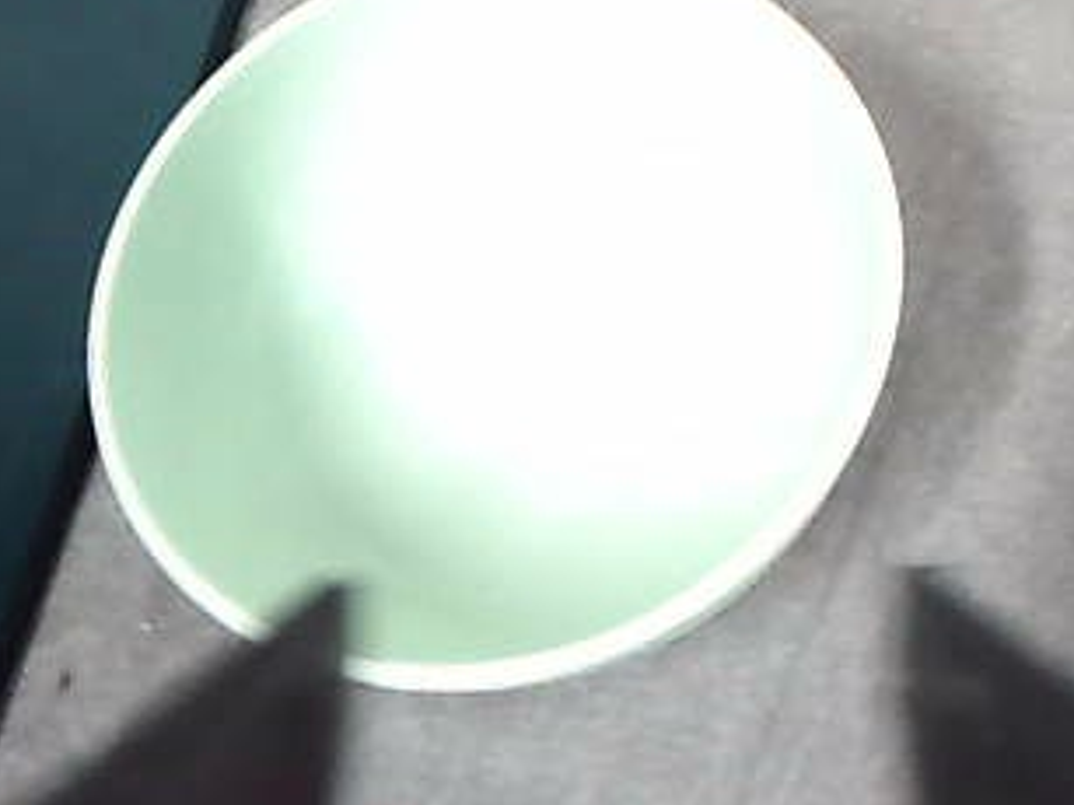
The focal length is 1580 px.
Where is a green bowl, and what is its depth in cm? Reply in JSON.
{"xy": [498, 302], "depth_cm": 32.0}
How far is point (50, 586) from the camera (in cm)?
30.7
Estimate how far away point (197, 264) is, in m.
0.290
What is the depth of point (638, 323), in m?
0.312
